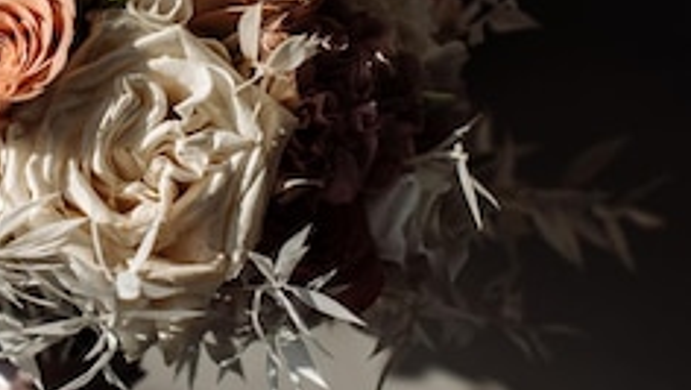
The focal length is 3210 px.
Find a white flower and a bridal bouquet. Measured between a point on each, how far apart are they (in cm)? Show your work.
White flower: at (147, 171), depth ≈ 94.2 cm
Bridal bouquet: at (51, 145), depth ≈ 94.7 cm
Offset across the image ≈ 2.9 cm
Depth offset = 94.7 − 94.2 = 0.5 cm
Total distance = √(offset across the image² + depth offset²) = √(2.9² + 0.5²) = 2.9 cm
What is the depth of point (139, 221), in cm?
93.5
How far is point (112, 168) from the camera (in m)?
0.946
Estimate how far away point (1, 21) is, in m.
0.947
